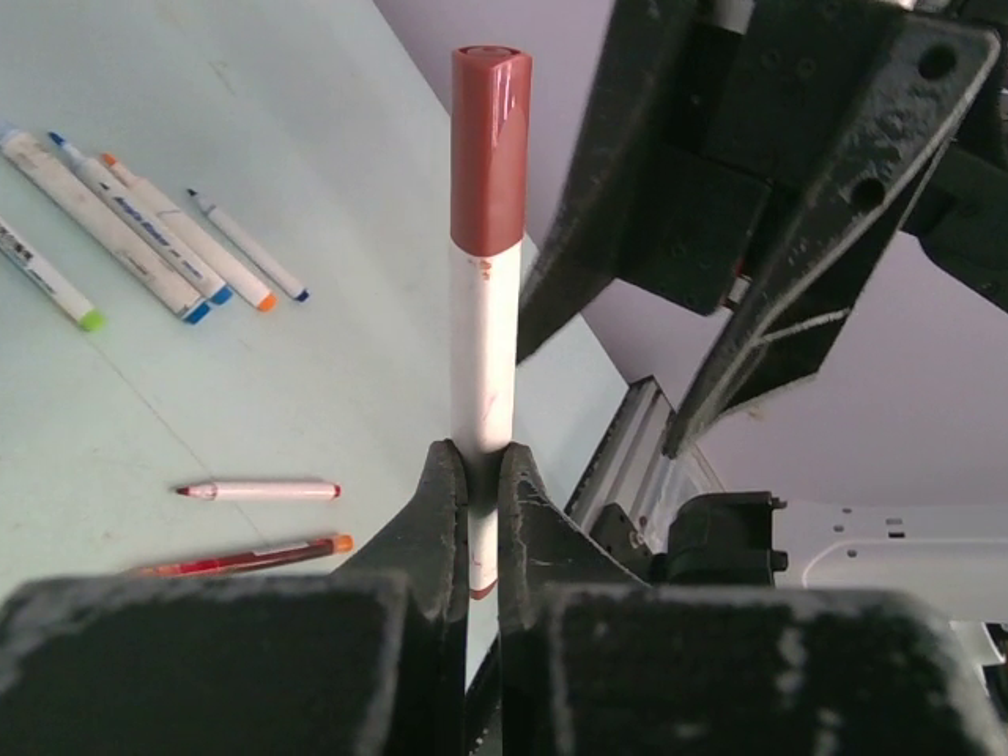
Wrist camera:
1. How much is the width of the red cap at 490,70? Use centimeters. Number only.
1.2
